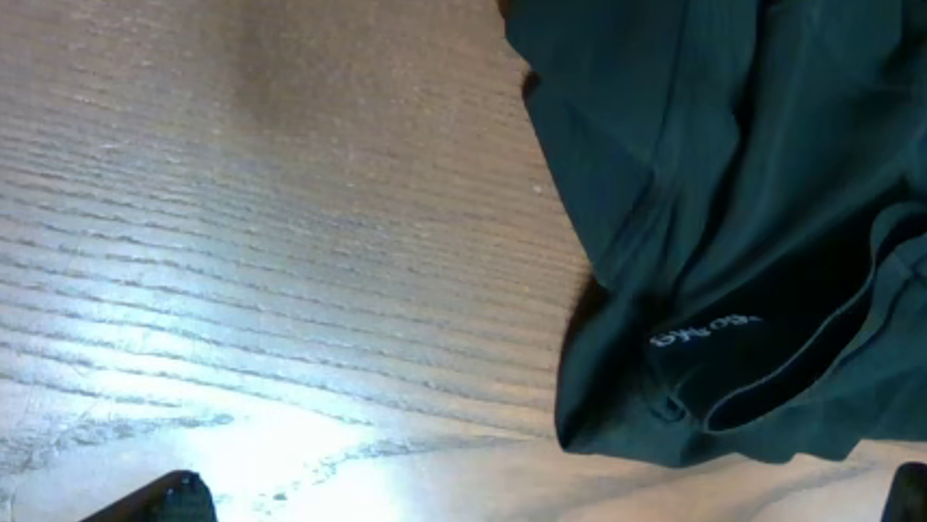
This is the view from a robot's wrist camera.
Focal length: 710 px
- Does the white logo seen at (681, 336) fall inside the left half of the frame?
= no
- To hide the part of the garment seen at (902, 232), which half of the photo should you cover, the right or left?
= right
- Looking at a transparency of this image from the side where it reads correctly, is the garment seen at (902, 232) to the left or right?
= right
